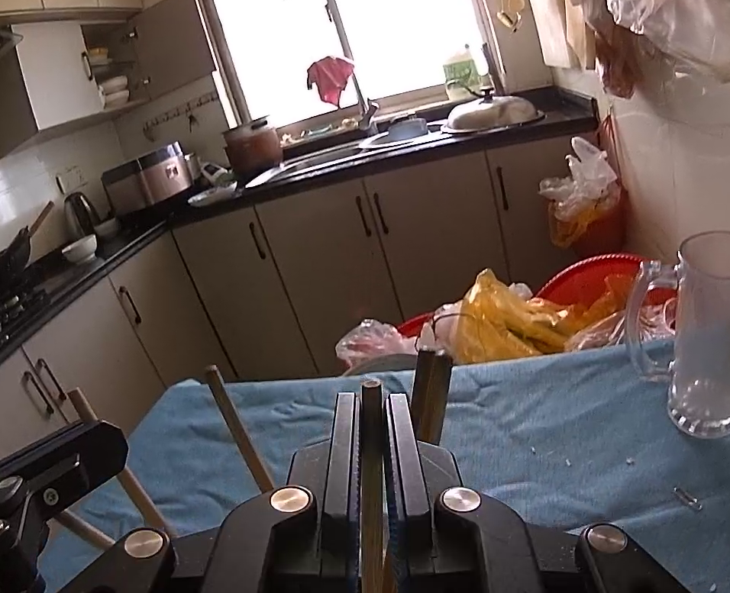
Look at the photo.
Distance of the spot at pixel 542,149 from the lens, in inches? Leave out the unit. 47.8
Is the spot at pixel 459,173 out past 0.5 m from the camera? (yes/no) Yes
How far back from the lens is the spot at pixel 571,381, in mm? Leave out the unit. 424
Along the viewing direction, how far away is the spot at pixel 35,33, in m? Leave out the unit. 1.187
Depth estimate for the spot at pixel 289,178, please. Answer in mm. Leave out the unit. 1451
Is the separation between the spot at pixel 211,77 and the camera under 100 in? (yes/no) Yes
